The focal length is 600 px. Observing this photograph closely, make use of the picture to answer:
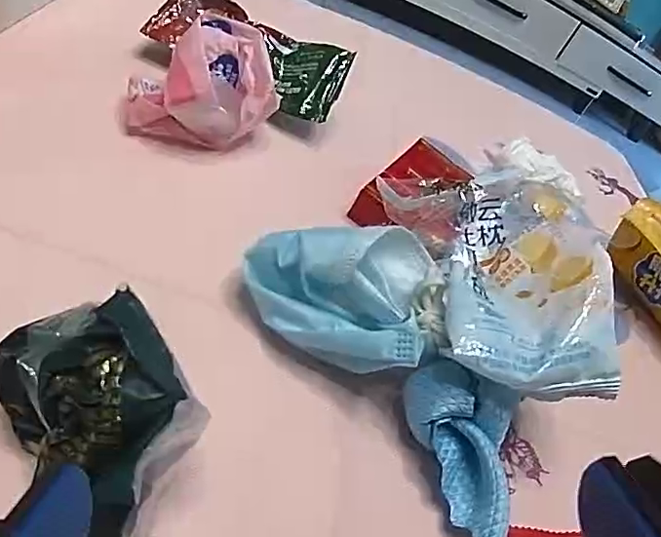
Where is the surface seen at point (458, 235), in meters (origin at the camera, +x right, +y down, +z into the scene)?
(0.060, -0.016, 0.275)

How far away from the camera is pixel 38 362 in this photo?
157 millimetres

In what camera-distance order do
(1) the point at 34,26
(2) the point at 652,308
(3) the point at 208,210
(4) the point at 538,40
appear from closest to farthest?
(3) the point at 208,210
(1) the point at 34,26
(2) the point at 652,308
(4) the point at 538,40

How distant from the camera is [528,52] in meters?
1.905

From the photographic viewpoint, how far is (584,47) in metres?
1.879

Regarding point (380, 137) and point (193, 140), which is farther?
point (380, 137)

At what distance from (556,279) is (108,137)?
0.231 metres

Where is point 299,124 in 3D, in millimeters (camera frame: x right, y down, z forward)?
(-20, -93, 377)

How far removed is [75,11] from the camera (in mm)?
369

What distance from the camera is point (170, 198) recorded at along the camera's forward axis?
284 mm

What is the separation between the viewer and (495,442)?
234 mm

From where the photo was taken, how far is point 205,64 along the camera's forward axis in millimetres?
286

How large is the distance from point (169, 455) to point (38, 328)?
0.054 m

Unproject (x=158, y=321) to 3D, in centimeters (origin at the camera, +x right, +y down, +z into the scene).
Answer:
(-6.9, 2.1, 23.5)

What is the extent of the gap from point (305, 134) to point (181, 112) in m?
0.098

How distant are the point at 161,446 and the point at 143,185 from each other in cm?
16.3

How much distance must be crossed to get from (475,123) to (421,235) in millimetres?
253

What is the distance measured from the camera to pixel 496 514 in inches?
8.29

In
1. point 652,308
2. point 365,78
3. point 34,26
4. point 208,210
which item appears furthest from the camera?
point 365,78

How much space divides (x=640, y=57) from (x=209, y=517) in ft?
7.402

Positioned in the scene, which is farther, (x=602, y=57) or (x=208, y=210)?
(x=602, y=57)

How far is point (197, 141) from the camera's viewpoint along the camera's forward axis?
0.314 metres

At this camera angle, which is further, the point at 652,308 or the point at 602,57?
the point at 602,57
